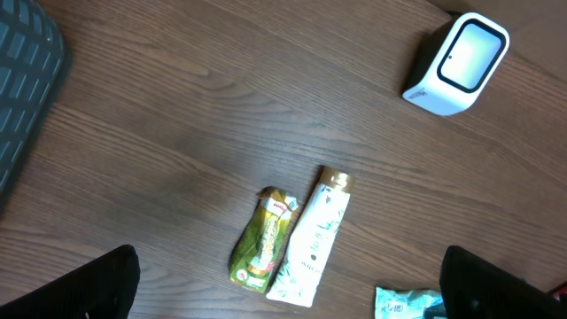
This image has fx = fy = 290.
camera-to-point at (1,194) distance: 0.337 metres
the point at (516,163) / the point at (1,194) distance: 0.764 metres
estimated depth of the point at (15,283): 0.368 metres
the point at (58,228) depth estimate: 0.375 metres
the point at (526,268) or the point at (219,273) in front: the point at (219,273)
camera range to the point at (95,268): 0.077 metres
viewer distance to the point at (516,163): 0.505 metres
